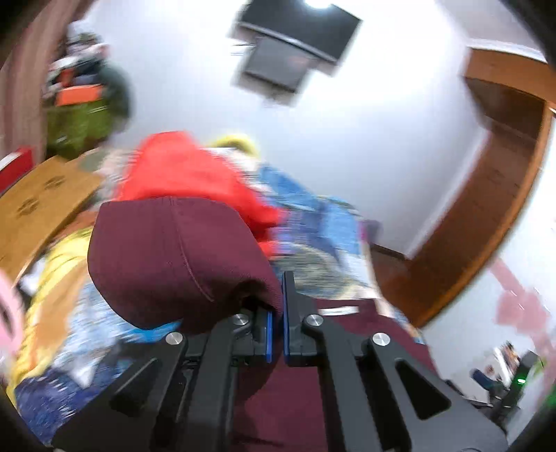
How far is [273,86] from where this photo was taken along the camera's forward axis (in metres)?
1.15

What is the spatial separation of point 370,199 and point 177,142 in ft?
5.60

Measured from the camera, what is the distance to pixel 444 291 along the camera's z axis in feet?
4.78

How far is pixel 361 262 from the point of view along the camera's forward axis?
763 millimetres

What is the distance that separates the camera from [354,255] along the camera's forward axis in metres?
0.77

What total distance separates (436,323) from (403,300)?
53.7 centimetres

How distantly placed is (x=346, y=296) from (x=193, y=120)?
1359mm

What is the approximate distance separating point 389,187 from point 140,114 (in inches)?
80.40

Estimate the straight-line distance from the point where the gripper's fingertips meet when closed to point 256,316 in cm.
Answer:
4.5

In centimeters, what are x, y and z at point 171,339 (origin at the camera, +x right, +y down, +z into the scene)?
(-4.0, 4.3, 6.4)

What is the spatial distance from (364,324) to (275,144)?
4.174 ft

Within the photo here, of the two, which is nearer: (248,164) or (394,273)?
(248,164)

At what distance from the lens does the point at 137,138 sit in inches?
47.56

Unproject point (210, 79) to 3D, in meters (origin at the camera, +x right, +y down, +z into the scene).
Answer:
(-0.432, -0.917, 1.069)

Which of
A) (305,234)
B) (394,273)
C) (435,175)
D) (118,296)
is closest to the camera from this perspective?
(118,296)

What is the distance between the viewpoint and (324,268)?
1.583 feet

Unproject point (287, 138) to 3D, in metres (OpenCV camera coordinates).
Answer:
(0.053, -0.580, 1.366)

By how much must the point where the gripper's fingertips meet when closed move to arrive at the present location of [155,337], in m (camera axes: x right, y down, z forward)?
(-0.203, 0.151, 0.141)

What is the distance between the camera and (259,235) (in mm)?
312

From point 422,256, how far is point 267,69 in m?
2.18

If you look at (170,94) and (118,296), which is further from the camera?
(170,94)

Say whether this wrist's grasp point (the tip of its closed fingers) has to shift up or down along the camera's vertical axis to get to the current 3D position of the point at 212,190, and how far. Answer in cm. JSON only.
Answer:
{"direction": "up", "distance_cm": 7.6}

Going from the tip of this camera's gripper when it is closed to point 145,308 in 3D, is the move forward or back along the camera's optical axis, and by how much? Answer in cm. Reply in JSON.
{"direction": "back", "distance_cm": 3.8}

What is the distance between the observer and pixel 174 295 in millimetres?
91

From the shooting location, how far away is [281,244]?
51.2cm

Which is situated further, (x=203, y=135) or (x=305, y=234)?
(x=203, y=135)

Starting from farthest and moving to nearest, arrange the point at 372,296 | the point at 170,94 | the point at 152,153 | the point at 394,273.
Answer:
1. the point at 394,273
2. the point at 170,94
3. the point at 372,296
4. the point at 152,153
